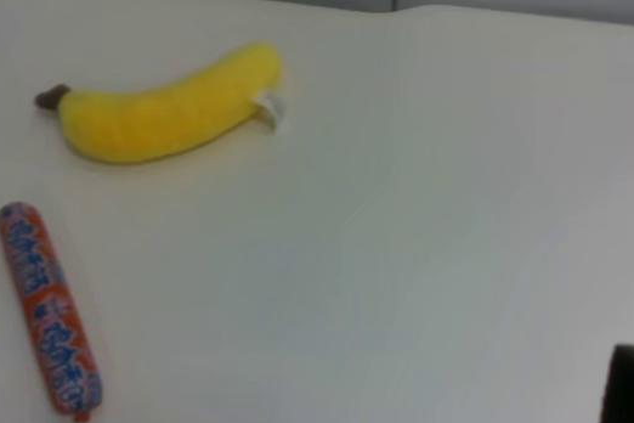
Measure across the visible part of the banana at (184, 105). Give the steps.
Real span ≈ 17.0 cm
Edges: (62, 133), (281, 84)
Span in pixels = sqrt((281 - 62)^2 + (133 - 84)^2) = 224 px
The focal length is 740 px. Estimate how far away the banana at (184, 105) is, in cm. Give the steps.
Distance from the camera = focal length * real span / span in pixels = 740 * 17.0 / 224 = 56.2 cm
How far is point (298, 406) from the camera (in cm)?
41.9
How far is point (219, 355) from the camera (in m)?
0.441
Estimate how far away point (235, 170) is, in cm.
53.9
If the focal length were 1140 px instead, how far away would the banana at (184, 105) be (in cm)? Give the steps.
Distance from the camera = focal length * real span / span in pixels = 1140 * 17.0 / 224 = 86.5 cm
